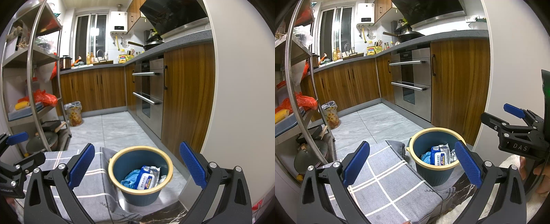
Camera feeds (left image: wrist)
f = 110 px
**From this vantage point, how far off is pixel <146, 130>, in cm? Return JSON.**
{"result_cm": 111.3}

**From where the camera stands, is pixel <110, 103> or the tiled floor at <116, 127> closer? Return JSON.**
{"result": "tiled floor at <116, 127>"}

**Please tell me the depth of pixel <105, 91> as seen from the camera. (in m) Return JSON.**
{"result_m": 1.576}

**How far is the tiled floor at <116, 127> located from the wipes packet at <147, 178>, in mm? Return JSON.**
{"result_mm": 898}

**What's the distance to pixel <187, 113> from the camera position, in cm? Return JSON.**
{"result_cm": 49.3}

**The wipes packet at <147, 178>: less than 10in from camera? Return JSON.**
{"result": false}

